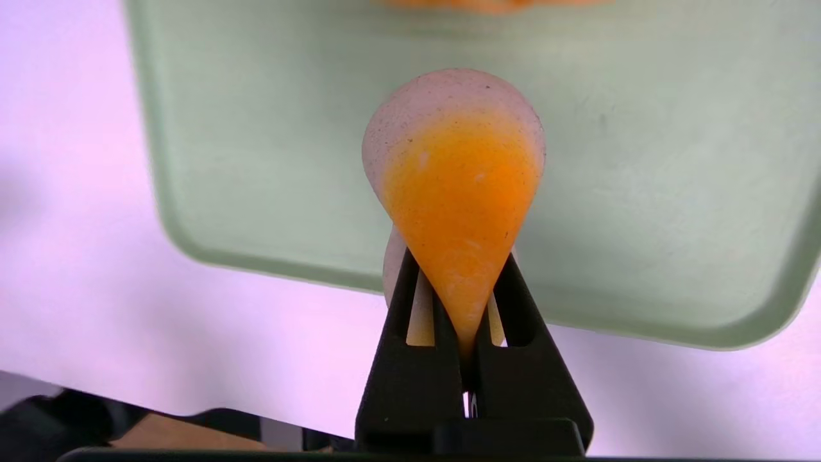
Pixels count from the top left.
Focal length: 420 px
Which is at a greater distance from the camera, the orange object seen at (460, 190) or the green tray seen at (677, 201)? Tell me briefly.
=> Looks like the green tray.
